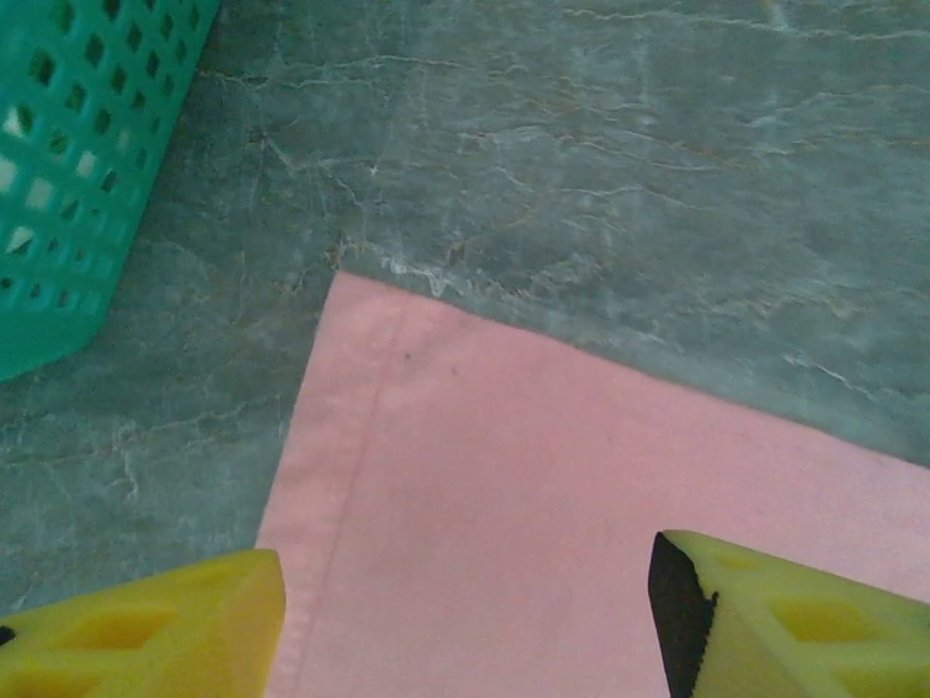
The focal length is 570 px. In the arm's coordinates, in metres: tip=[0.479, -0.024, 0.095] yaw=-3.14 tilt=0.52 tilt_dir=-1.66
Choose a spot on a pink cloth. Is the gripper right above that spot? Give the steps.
Pink cloth: pixel (483, 476)
Where the gripper would land: (453, 483)
Error right in the image ≈ 0.009 m
Error up in the image ≈ 0.002 m
Image right, in the arm's axes = (cos(yaw), sin(yaw)) = (cos(-3.14), sin(-3.14)) = (-1.000, -0.002)
Image up, in the arm's axes = (-sin(yaw), cos(yaw)) = (0.002, -1.000)
Move = error right × image right + error up × image up = 0.009 × (-1.000, -0.002) + 0.002 × (0.002, -1.000) = (-0.009, -0.002) m
New position = tip + move = (0.479, -0.024) + (-0.009, -0.002) = (0.470, -0.026) m
Length of the move = √((-0.009)² + (-0.002)²) = 0.009 m
Lined up (within 0.02 m)? 0.009 < 0.02, so yes
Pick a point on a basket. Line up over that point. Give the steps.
Basket: pixel (98, 71)
Where the gripper would land: (453, 483)
Error right in the image ≈ -0.077 m
Error up in the image ≈ 0.097 m
Image right, in the arm's axes = (cos(yaw), sin(yaw)) = (cos(-3.14), sin(-3.14)) = (-1.000, -0.002)
Image up, in the arm's axes = (-sin(yaw), cos(yaw)) = (0.002, -1.000)
Move = error right × image right + error up × image up = -0.077 × (-1.000, -0.002) + 0.097 × (0.002, -1.000) = (0.077, -0.097) m
New position = tip + move = (0.479, -0.024) + (0.077, -0.097) = (0.556, -0.121) m
Length of the move = √(0.077² + (-0.097)²) = 0.124 m
Lined up to begin with (within 0.02 m)? 0.124 ≥ 0.02, so no
